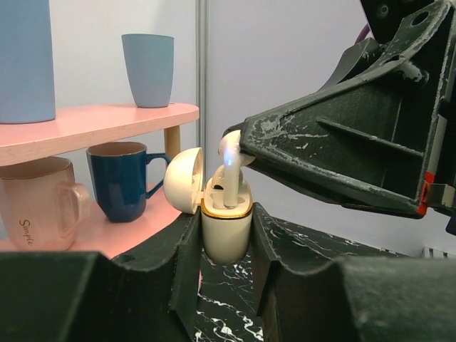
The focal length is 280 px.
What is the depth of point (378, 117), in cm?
12.9
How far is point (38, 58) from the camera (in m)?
0.284
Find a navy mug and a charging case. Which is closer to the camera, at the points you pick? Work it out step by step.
Navy mug: pixel (117, 164), depth ≈ 38.7 cm
Charging case: pixel (225, 226), depth ≈ 11.3 cm
Compare the depths: 11.3 < 38.7
Answer: charging case
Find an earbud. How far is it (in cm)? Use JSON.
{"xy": [235, 159], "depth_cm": 11.0}
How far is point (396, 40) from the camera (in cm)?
13.7
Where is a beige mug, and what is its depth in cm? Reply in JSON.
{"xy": [45, 204], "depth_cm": 30.9}
